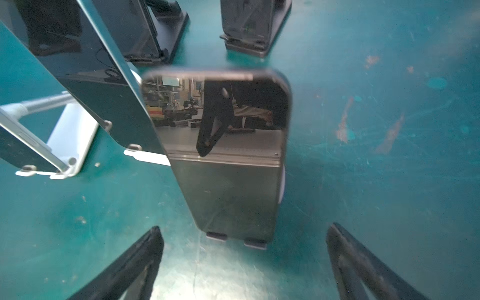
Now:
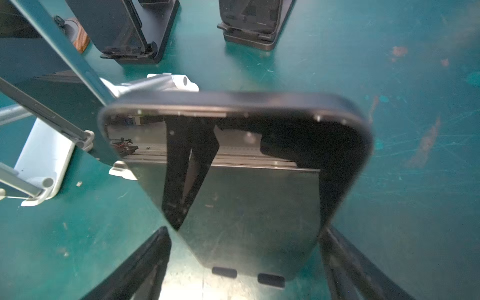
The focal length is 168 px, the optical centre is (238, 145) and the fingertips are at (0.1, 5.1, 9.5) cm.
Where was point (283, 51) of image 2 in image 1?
[275, 58]
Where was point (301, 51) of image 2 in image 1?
[290, 58]
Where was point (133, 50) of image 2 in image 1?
[147, 56]
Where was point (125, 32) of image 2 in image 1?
[141, 41]
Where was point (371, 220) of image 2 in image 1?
[342, 196]
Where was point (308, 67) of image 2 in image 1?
[295, 71]
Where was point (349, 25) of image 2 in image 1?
[332, 38]
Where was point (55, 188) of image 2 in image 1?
[77, 167]
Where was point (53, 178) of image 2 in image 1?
[76, 158]
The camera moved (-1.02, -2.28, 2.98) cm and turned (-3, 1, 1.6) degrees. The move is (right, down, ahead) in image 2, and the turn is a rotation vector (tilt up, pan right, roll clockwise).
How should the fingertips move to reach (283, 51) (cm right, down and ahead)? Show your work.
In image 1: (275, 58)
Lens distortion: small, but non-square pixels can throw off triangulation
Estimated depth: about 20.5 cm
Right of the camera: about 5.4 cm
Down from the camera: about -10.7 cm
From the fingertips = (right, down, depth) - fingertips = (5.4, -10.7, 20.5) - (0.1, 5.1, 9.5) = (5.3, -15.8, 11.0) cm
Between the fingers? no
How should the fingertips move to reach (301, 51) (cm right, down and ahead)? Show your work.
In image 1: (290, 58)
Lens distortion: small
Without the rotation = (290, 58) rotated by (3, -1, -1.6) degrees = (286, 46)
Shift in x = 286 - 301 = -15 px
Pixels from centre = 286 - 238 = 48 px
Depth = (focal length * move right - pixels from centre * move ahead) / shift = (168 * (-1.02) - 48 * 2.98) / (-15) = (-171.36 - 143.04) / (-15) = -314.4 / (-15) = 21.0 cm
Right of the camera: about 7.8 cm
Down from the camera: about -10.9 cm
From the fingertips = (right, down, depth) - fingertips = (7.8, -10.9, 21.0) - (0.1, 5.1, 9.5) = (7.7, -16.0, 11.5) cm
Between the fingers? no
